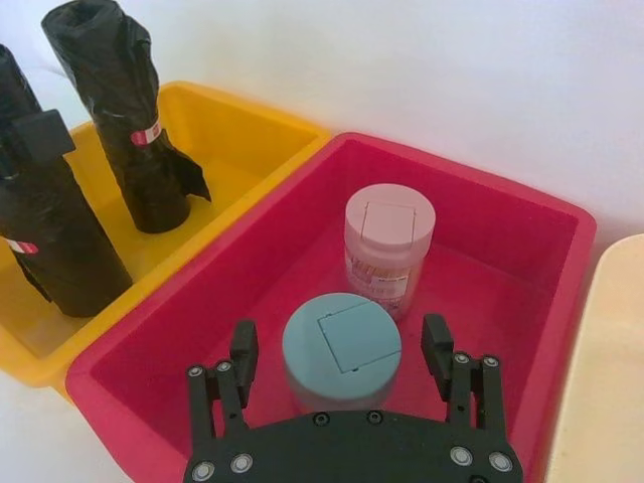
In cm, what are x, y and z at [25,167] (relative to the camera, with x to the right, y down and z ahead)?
(-14.1, -3.5, 18.5)

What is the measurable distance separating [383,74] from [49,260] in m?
0.237

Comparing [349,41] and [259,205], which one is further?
[349,41]

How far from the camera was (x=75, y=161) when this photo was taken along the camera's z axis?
0.302 m

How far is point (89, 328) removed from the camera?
0.596 ft

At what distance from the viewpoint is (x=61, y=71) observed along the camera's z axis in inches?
20.46

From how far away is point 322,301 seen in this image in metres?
0.175

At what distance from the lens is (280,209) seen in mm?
250

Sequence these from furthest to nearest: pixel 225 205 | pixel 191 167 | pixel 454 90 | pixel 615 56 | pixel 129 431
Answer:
1. pixel 225 205
2. pixel 191 167
3. pixel 454 90
4. pixel 615 56
5. pixel 129 431

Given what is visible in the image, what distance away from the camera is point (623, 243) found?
208 millimetres

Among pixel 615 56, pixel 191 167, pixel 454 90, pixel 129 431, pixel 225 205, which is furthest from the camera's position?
pixel 225 205

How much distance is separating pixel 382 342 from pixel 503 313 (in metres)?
0.142

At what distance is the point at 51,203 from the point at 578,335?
25.9 centimetres

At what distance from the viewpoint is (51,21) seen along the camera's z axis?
213 mm

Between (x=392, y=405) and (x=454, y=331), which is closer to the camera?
(x=392, y=405)

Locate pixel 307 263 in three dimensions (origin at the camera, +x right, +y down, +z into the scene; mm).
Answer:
(-12, 16, 294)

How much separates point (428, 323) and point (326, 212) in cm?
15.6

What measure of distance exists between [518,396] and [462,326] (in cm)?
9.8

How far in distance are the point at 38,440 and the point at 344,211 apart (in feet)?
0.815

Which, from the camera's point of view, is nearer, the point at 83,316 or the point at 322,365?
the point at 322,365

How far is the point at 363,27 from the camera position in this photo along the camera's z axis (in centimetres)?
25.8

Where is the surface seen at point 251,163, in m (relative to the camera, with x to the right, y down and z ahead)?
(-0.066, -0.071, 0.361)

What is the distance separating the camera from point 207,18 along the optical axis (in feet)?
1.077
